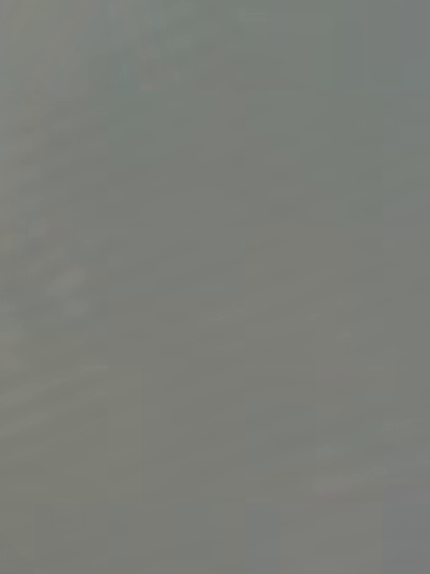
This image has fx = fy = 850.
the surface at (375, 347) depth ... 58.2 cm
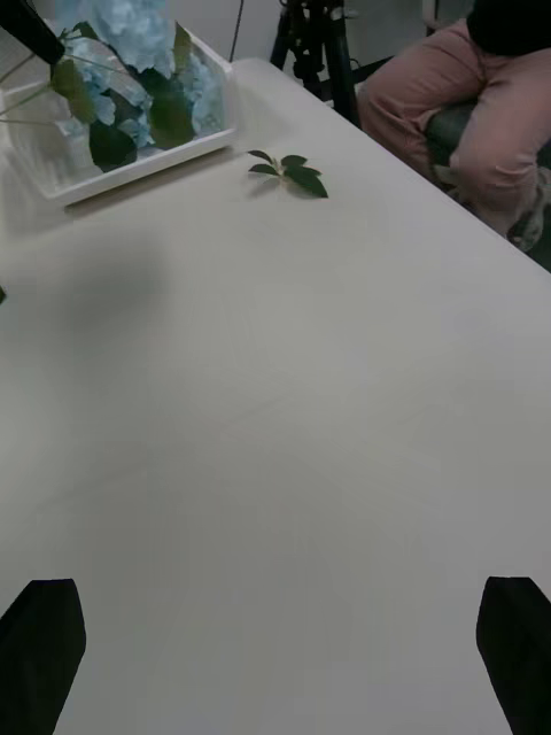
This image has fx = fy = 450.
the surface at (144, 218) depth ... 69.8 cm
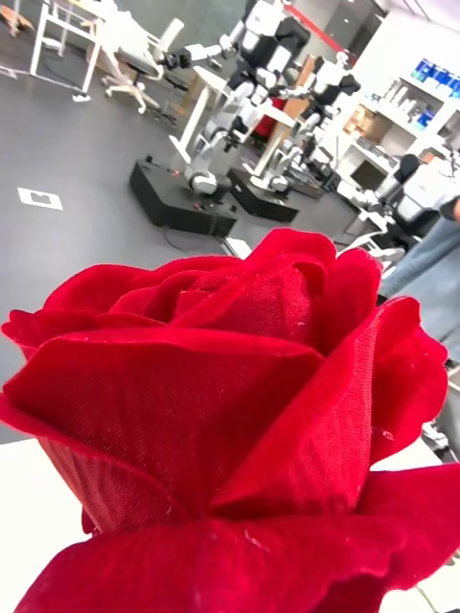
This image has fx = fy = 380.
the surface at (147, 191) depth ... 272.9 cm
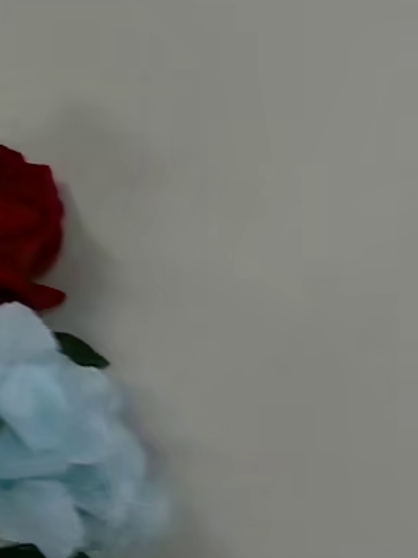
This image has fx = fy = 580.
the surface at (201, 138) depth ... 27.6 cm
